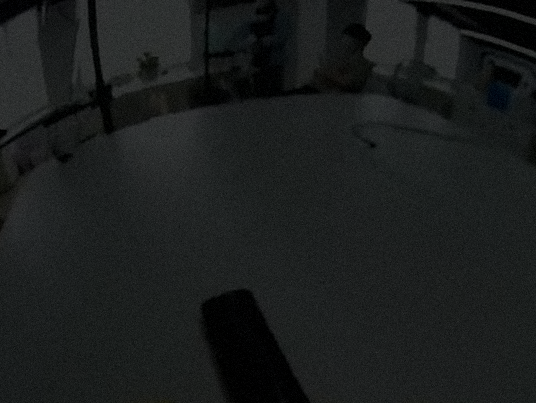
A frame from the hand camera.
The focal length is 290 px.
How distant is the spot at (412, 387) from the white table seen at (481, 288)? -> 0.124 m or so.
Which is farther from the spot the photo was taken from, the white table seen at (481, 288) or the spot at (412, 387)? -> The white table seen at (481, 288) is further away.
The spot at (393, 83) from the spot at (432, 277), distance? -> Roughly 2.802 m.
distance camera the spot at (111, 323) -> Roughly 0.175 m.
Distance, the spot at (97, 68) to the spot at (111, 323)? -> Somewhere around 0.857 m.
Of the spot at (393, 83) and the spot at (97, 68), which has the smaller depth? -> That would be the spot at (97, 68).
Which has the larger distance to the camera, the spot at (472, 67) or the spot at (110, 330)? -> I'd go with the spot at (472, 67).
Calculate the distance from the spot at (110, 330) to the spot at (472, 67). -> Somewhere around 5.269 m.
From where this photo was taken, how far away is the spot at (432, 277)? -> I'd estimate 0.204 m.
